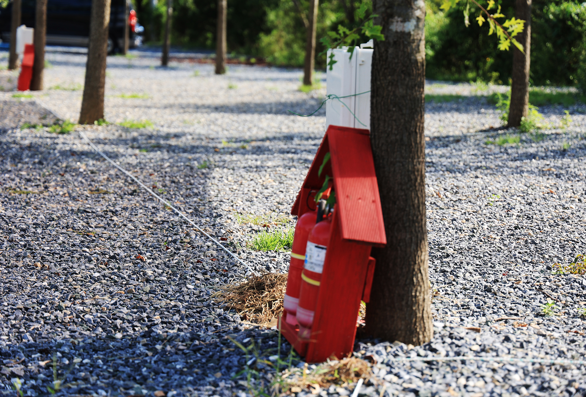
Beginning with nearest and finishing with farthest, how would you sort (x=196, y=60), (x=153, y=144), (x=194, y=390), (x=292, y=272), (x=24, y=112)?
(x=194, y=390)
(x=292, y=272)
(x=153, y=144)
(x=24, y=112)
(x=196, y=60)

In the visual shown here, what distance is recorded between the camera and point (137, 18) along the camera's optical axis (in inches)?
2522

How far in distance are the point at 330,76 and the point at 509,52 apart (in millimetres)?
22147

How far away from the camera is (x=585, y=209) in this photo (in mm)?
8922

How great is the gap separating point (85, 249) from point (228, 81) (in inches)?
864

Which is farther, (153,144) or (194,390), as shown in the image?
(153,144)

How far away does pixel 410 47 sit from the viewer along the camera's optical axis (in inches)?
175

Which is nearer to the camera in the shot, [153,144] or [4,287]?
[4,287]

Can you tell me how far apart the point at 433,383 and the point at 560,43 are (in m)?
21.4

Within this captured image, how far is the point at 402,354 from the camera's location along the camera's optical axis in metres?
4.60

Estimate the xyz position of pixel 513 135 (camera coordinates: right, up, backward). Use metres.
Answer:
(3.04, 0.87, -14.83)

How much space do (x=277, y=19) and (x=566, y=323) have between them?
128 ft

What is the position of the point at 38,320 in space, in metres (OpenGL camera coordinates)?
(-1.27, -0.61, -5.35)

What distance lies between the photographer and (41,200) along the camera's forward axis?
30.4ft

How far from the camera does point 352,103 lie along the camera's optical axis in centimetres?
507

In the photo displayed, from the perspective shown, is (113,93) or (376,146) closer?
(376,146)

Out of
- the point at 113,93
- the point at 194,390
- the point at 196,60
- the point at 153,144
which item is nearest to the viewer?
the point at 194,390

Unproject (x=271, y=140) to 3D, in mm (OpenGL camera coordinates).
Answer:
(-299, 800, -14914)

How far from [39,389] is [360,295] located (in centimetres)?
137

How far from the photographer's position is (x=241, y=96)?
23.7 metres

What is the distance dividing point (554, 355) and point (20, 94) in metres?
17.3

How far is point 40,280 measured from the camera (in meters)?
6.23

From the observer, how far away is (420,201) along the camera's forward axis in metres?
4.68
